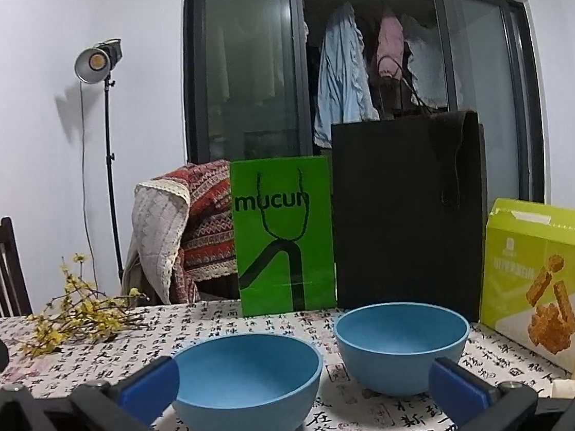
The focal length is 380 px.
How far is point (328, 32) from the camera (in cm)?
254.6
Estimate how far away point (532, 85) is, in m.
2.19
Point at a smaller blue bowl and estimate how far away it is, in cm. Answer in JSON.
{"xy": [408, 333], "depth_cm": 47.5}
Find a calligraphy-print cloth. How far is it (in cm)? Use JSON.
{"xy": [351, 424], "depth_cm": 35.9}
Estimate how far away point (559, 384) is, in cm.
31.8
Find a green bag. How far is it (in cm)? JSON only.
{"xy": [282, 210], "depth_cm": 65.7}
